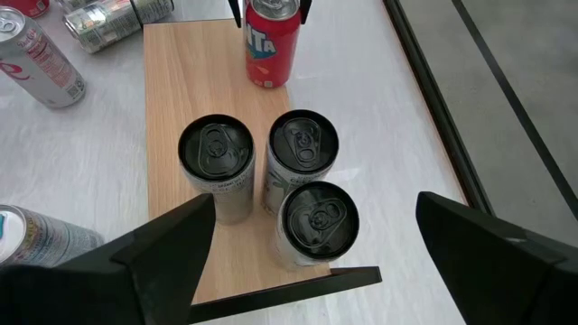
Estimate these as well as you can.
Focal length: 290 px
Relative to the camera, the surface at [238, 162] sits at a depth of 22.0 cm.
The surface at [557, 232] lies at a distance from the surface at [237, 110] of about 176.3 cm.
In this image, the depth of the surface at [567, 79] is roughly 182.6 cm.
